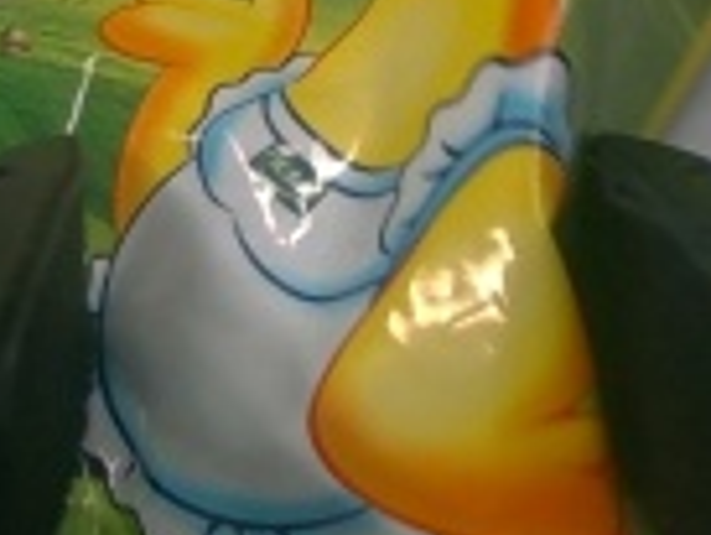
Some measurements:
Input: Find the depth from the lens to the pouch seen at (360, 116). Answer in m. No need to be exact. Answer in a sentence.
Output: From the lens, the pouch seen at (360, 116) is about 0.10m away.
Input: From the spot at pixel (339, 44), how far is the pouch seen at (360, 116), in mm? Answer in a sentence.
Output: distance from the spot at pixel (339, 44) to the pouch seen at (360, 116) is roughly 9mm
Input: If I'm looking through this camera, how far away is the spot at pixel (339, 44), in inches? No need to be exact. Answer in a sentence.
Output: Relative to the camera, the spot at pixel (339, 44) sits at a depth of 4in.
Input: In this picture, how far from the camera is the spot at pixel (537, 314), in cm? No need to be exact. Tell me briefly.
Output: The spot at pixel (537, 314) sits 8cm from the camera.
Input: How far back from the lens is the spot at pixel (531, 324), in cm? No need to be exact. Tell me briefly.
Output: The spot at pixel (531, 324) sits 8cm from the camera.
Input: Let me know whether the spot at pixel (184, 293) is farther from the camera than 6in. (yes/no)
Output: No
